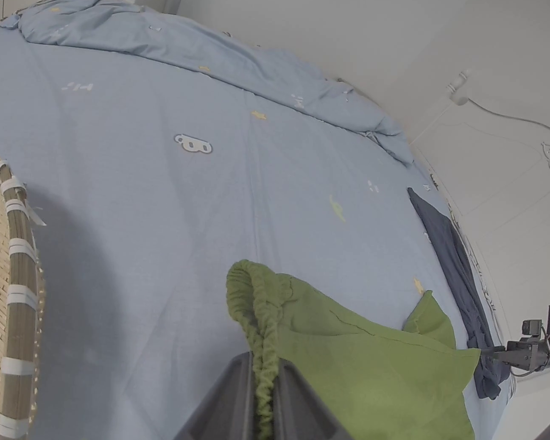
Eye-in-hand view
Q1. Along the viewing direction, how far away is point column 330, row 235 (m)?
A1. 0.307

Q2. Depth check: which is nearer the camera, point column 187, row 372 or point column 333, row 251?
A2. point column 187, row 372

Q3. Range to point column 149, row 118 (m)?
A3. 0.268

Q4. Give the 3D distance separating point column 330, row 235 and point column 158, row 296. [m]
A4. 0.233

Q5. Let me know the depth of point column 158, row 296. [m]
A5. 0.154

